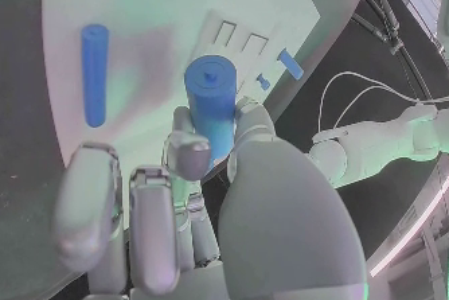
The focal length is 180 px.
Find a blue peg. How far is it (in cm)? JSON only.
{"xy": [94, 74], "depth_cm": 7.5}
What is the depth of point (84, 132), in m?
0.109
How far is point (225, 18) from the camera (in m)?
0.138
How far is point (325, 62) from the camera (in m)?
0.625
